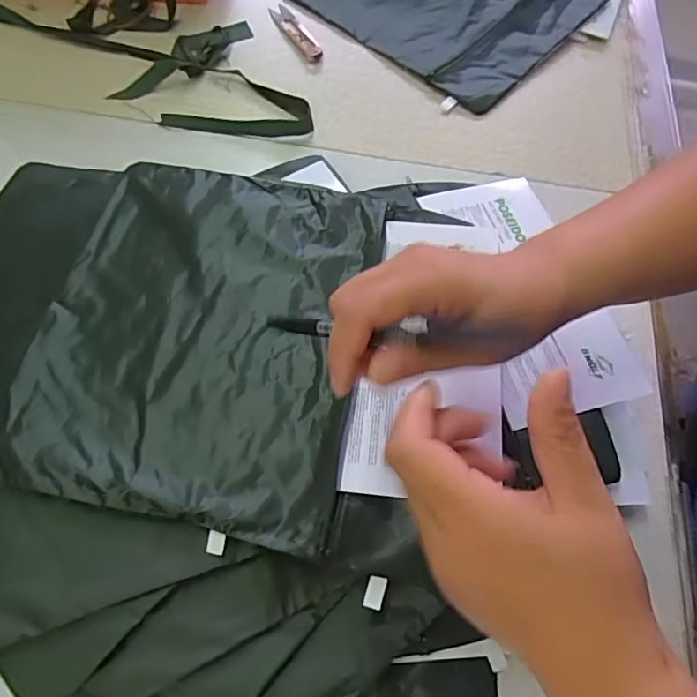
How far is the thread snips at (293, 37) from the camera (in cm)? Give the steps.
Endpoints: (272, 7), (319, 63)
Actual size: about 7.5 cm
Apparent size = sqrt((319 - 272)^2 + (63 - 7)^2) = 73 px
Focal length: about 560 px
Distance from the camera = focal length * actual size / apparent size = 560 * 7.5 / 73 = 57.5 cm
